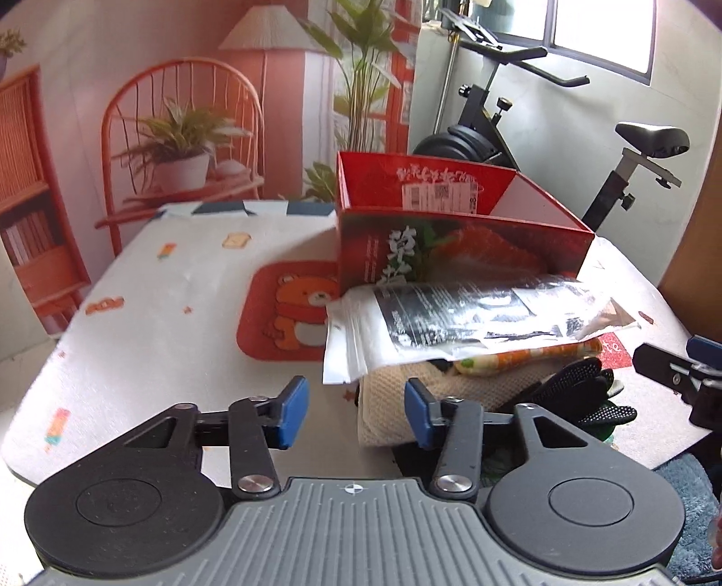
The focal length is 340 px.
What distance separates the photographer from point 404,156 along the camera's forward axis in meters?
0.485

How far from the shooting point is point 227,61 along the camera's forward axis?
0.597 meters

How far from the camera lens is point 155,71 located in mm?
514

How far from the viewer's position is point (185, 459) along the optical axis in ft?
0.213

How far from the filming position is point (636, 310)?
1.411 ft

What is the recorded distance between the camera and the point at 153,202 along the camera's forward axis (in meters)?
0.705

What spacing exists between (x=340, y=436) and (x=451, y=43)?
169.5cm

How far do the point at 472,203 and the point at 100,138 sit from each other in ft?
2.616

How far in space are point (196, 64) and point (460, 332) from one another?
785mm

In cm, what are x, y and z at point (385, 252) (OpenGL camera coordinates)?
(3.1, 5.2, -33.7)

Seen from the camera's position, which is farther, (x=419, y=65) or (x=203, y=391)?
(x=419, y=65)

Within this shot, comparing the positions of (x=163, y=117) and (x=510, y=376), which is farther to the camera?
(x=163, y=117)

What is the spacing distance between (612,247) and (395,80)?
2.529 feet

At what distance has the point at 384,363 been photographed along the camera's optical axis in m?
0.222

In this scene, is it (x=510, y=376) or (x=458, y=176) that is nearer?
(x=510, y=376)

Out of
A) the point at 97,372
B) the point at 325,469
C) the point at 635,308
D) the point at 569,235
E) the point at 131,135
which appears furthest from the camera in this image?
the point at 131,135

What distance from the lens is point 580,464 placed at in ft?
0.186

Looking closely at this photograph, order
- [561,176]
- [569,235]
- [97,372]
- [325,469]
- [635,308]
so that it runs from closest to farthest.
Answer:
[325,469] → [97,372] → [569,235] → [635,308] → [561,176]

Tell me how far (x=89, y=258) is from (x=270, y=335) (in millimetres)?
673

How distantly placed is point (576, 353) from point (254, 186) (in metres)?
0.846

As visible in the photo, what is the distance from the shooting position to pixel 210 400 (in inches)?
11.22

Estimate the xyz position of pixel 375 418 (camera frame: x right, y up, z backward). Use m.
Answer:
(0.014, -0.078, -0.223)

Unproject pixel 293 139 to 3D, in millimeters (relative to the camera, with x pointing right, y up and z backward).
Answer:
(-167, 447, -830)
